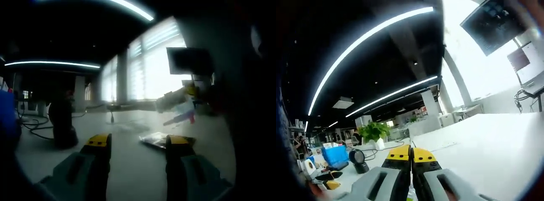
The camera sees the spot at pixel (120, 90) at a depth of 268.2 cm.
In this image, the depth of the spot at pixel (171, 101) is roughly 32.7 cm.
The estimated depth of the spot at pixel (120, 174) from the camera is 13.1 cm.
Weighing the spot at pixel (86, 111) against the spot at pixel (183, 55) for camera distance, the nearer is the spot at pixel (183, 55).
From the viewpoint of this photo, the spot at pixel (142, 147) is 25.5 cm away.
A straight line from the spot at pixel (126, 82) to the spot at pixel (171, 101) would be 222.0 cm long.
